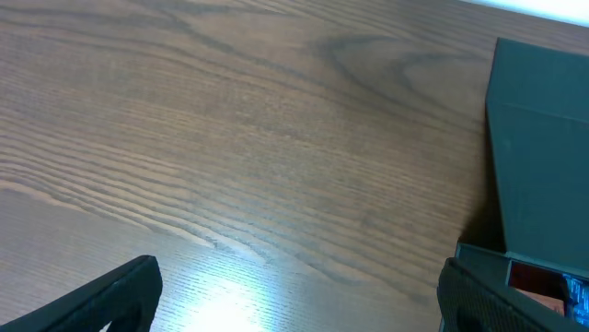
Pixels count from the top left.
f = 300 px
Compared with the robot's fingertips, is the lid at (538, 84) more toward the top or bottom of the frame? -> top
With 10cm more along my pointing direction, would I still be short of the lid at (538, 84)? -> yes
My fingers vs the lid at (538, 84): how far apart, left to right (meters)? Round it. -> right by 0.28m
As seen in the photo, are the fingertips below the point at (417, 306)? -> no
